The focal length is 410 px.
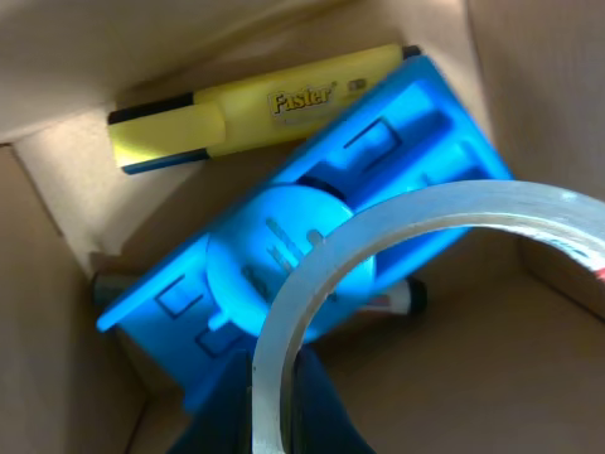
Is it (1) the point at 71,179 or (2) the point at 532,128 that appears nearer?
(2) the point at 532,128

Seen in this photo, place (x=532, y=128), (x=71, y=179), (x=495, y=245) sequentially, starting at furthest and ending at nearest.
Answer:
(x=495, y=245), (x=71, y=179), (x=532, y=128)

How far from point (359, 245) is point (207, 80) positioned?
104mm

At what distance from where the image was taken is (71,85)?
11.3 cm

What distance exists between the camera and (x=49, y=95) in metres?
0.114

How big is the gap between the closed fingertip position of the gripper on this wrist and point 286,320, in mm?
20

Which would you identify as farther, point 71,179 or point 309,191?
point 71,179

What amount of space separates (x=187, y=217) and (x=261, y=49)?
0.072 metres

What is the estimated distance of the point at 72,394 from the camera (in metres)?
0.145

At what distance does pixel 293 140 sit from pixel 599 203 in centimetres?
10.5

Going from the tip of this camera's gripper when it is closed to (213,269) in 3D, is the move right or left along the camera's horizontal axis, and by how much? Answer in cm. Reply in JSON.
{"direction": "left", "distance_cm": 1.9}

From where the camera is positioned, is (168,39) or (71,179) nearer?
(168,39)

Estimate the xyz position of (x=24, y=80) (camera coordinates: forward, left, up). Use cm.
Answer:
(9.5, 6.9, 3.6)

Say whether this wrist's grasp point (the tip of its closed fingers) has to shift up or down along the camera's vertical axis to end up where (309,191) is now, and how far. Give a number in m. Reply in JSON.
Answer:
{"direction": "up", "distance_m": 0.044}

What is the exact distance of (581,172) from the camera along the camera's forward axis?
0.125 m

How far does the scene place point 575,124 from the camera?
0.120 m

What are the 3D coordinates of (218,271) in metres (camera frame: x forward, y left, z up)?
(0.126, 0.026, -0.014)

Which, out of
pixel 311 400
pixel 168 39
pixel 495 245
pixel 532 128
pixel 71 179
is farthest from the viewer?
pixel 495 245

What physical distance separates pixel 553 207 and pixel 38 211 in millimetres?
174

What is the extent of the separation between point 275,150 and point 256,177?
1.3cm

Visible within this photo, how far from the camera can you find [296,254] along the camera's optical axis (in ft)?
0.410

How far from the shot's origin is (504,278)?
0.179 metres

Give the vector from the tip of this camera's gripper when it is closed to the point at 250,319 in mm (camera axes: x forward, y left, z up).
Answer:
(34, 8, 5)

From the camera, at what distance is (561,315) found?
0.146 meters

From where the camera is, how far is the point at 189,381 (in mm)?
156

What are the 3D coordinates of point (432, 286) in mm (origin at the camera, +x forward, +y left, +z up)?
(184, -56, -26)
